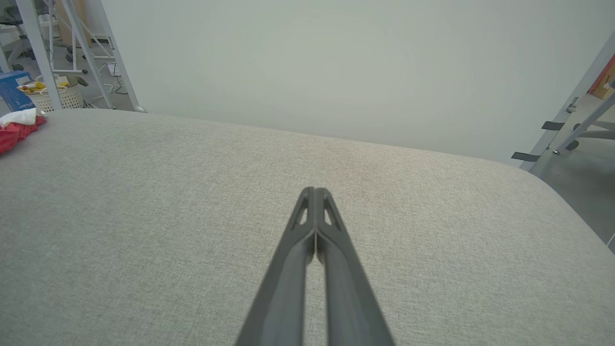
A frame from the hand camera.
Input: Estimate the depth separation of the spot at pixel <282, 77> relative to the spot at pixel <345, 177>. [m]
Output: 0.271 metres
Input: what depth is the spot at pixel <433, 78> at
[m]
Output: 0.540 metres
Input: Tell me how far into the scene the spot at pixel <206, 128> sits, measured from the camera. [m]
Output: 0.452 metres
Input: Find which of the spot at pixel <263, 254> and the spot at pixel <559, 178> lies farther from the camera.
Output: the spot at pixel <559, 178>
Input: Report the depth value at the spot at pixel <71, 209>. [m]
Output: 0.267 metres
Input: How far does the spot at pixel <345, 177> sit from the spot at pixel <559, 178>? [m]
Output: 1.449 metres
